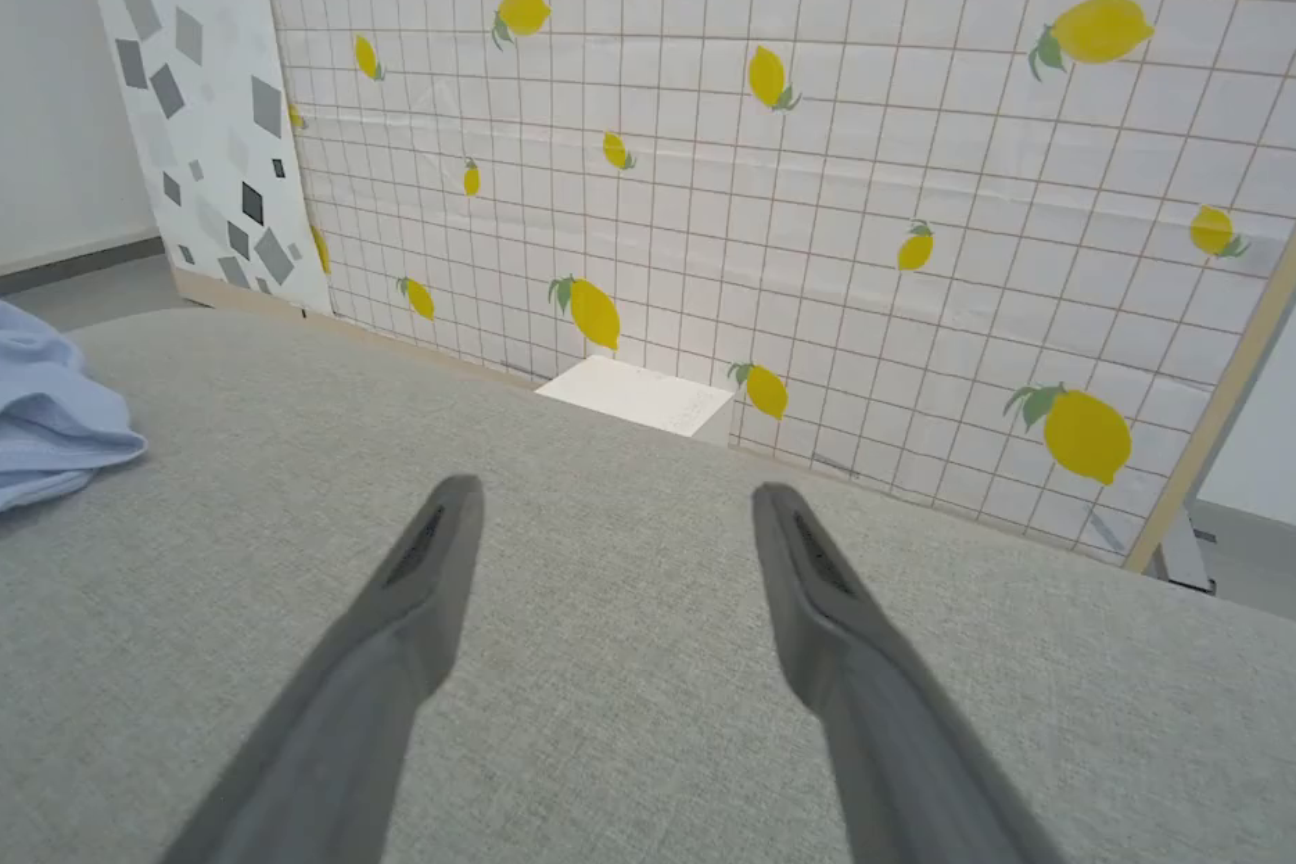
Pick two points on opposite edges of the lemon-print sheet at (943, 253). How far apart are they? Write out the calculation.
Real size: about 116.1 cm
Edges: (330, 247), (1276, 257)
Size in pixels = sqrt((1276 - 330)^2 + (257 - 247)^2) = 946 px
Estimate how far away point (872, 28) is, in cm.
60.6
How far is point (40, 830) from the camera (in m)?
0.16
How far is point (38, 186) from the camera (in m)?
1.50
